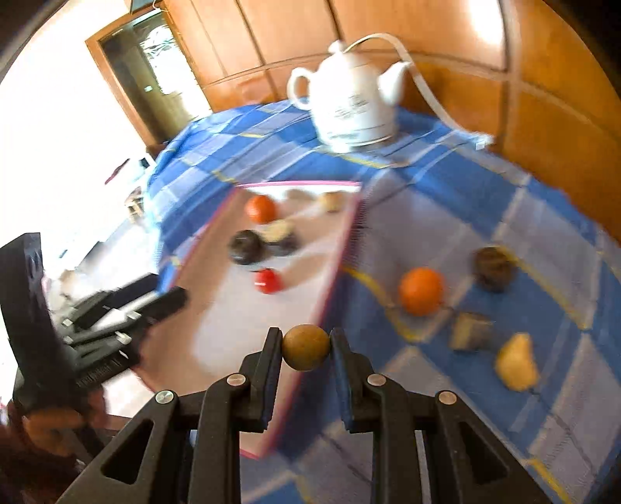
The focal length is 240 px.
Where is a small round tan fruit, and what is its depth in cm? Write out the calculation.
Location: (306, 347)
Endpoints: (304, 324), (309, 371)
Apparent size = √((309 - 304)² + (371 - 324)²) = 47 px
Actual size ≈ 2.3 cm
Depth = focal length × actual size / apparent size = 240 × 2.3 / 47 = 11.7 cm
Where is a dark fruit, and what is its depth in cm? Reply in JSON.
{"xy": [494, 268], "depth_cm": 17.3}
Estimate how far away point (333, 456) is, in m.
0.142
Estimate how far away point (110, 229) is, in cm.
180.9
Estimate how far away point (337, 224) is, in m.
0.273
